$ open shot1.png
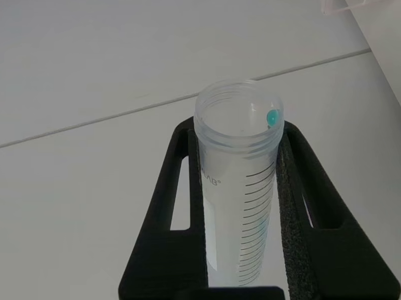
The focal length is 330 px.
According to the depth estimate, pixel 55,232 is 41.4 cm from the camera.
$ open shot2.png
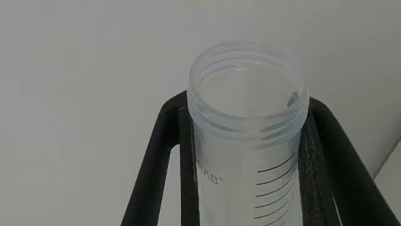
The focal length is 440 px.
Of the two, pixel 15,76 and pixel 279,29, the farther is pixel 279,29.
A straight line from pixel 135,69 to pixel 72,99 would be 5.2 cm long.
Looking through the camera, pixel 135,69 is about 33.8 cm away.
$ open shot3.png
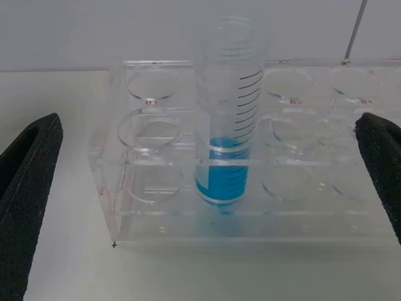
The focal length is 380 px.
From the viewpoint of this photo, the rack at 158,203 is 25.2 cm away.
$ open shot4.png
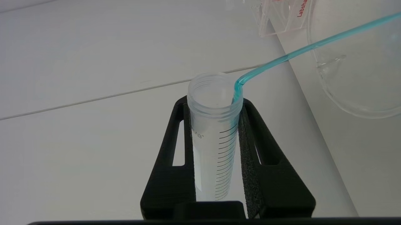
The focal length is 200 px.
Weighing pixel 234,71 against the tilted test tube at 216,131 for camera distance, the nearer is the tilted test tube at 216,131.
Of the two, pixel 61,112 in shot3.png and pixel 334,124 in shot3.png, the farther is pixel 61,112 in shot3.png.
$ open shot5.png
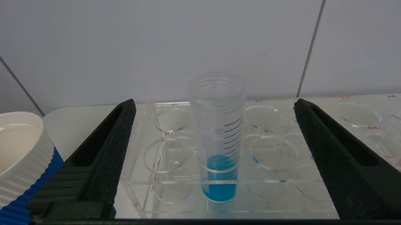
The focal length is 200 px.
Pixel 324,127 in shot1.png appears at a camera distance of 38.3 cm.
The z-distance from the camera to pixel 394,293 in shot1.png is 6.2 cm.
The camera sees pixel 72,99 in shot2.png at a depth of 32.0 cm.
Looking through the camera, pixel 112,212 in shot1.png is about 40.5 cm away.
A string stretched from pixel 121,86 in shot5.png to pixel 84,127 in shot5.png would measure 7.9 cm.
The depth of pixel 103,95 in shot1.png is 47.4 cm.
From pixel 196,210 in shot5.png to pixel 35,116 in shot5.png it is 16.0 cm.
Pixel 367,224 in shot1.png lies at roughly 33.4 cm from the camera.
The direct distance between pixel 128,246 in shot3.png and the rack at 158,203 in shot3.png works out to 3.4 cm.
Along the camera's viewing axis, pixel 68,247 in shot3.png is 23.6 cm out.
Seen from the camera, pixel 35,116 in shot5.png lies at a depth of 15.7 cm.
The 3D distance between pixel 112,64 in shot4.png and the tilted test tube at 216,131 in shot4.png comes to 44.2 cm.
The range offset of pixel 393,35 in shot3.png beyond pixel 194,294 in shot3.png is 12.9 cm.
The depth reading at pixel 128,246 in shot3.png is 23.7 cm.
